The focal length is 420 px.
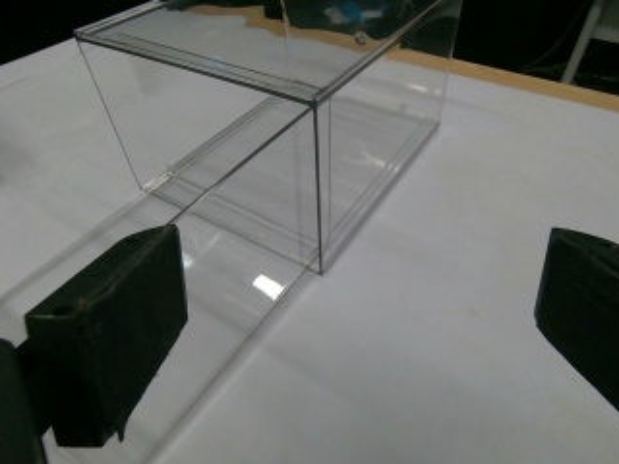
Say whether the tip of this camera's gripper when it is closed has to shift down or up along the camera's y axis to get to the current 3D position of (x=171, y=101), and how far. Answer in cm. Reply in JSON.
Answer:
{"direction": "up", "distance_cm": 9.0}

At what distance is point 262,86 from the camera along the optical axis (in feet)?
0.577

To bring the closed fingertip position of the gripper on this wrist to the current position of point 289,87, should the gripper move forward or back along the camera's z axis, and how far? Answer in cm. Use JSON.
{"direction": "forward", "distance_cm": 6.3}

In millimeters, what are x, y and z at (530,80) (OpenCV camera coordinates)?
(232, -159, 428)

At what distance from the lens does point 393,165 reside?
0.278 m

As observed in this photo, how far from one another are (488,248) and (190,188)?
0.676 feet

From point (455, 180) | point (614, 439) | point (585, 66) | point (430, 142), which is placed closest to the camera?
point (614, 439)

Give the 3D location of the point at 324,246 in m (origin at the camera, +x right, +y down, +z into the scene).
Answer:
(0.008, 0.008, 0.230)

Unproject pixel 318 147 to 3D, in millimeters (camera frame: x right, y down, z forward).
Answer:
(4, -36, 180)

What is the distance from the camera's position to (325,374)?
0.202 meters

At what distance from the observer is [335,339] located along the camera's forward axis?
0.705ft

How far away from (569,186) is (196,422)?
28.1 centimetres

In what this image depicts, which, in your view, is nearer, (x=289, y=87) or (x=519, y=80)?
(x=289, y=87)

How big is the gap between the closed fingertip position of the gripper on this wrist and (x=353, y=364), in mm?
110

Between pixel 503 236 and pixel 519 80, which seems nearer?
pixel 503 236

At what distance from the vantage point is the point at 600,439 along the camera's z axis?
17.5 centimetres

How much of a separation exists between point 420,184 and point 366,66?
127 millimetres

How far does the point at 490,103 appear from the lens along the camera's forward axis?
0.371 metres

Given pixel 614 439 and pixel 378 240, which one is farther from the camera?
pixel 378 240

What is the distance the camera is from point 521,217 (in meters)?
0.270

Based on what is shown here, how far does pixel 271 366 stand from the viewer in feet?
0.679

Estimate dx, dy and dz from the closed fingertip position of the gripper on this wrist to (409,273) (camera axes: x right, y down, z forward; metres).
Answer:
(0.045, 0.018, 0.130)

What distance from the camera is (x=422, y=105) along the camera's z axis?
0.937 feet

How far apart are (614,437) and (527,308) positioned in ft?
0.224

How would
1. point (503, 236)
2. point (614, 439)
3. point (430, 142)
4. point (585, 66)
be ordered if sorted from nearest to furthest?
point (614, 439)
point (503, 236)
point (430, 142)
point (585, 66)

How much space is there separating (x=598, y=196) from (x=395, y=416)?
0.709ft
